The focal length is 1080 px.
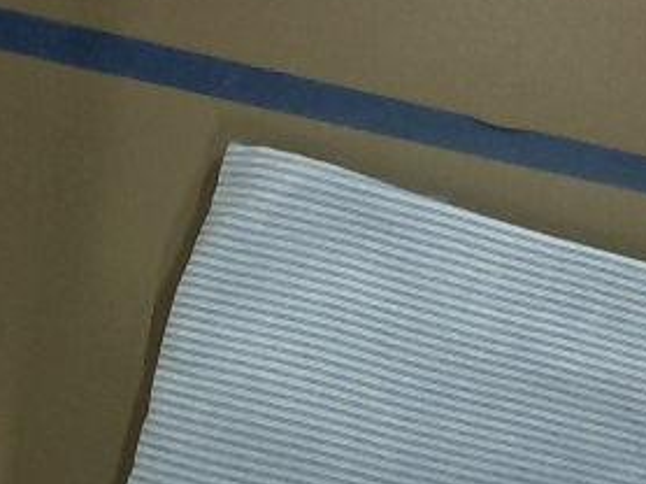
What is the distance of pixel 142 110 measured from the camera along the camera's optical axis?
0.844 ft

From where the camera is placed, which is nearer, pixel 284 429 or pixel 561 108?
pixel 284 429

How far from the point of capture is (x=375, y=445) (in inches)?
10.21

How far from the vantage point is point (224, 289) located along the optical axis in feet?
0.837

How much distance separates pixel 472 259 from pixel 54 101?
10.6 cm

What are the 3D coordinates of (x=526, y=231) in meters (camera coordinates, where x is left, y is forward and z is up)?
(-0.050, 0.265, 0.003)

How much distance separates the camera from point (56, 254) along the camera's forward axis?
9.83 inches

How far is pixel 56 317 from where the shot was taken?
0.814 feet

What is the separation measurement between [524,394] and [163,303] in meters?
0.091

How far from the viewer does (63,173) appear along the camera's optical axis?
252 millimetres

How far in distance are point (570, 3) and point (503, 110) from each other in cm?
3.4

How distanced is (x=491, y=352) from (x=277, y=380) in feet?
0.173

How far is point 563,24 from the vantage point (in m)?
0.282

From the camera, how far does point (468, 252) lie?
0.860 feet

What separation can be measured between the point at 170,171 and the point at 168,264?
22 mm

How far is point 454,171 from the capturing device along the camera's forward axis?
27.3 centimetres

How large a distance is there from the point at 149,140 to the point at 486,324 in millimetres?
92

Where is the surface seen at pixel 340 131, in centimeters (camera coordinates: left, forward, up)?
(-0.4, 26.7, 2.7)

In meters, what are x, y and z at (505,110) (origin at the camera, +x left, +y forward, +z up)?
(-0.047, 0.277, 0.033)

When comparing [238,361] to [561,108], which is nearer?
[238,361]

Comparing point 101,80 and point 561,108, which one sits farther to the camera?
point 561,108
